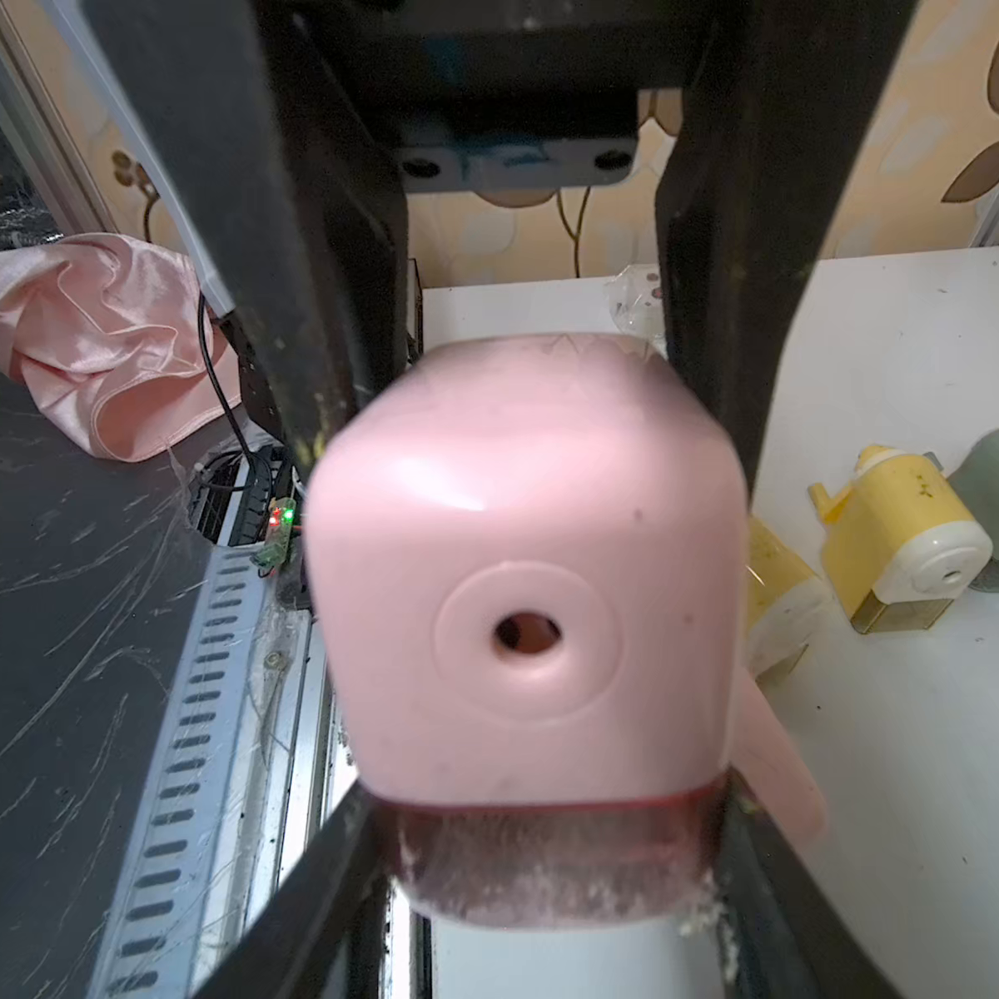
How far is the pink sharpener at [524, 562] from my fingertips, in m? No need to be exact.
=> About 0.05 meters
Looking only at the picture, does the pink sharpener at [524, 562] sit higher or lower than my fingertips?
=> Higher
